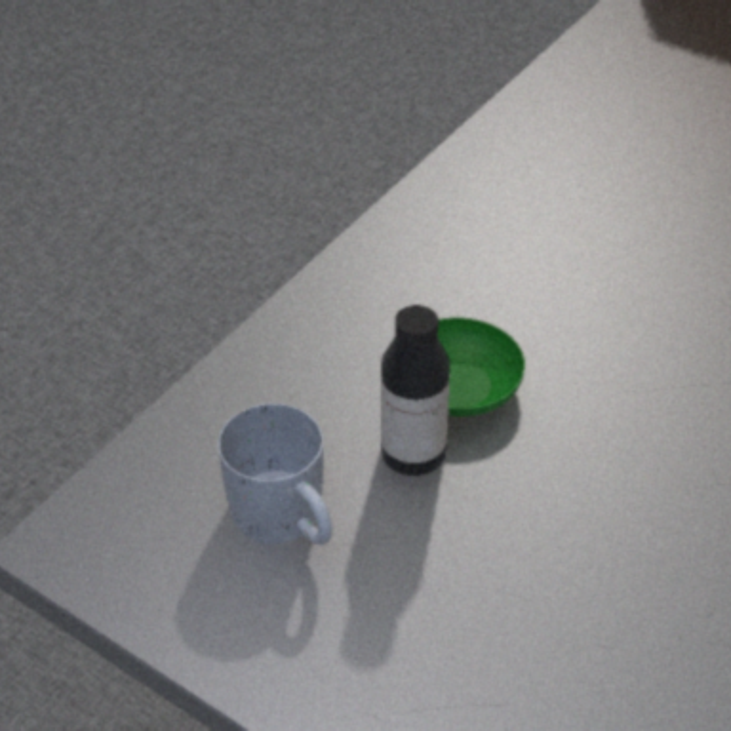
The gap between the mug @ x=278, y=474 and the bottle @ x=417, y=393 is 5 centimeters.
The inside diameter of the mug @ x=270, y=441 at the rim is 7 centimeters.
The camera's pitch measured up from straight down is 46°.
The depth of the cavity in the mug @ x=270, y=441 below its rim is 7 centimeters.
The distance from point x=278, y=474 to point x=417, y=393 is 13 centimeters.
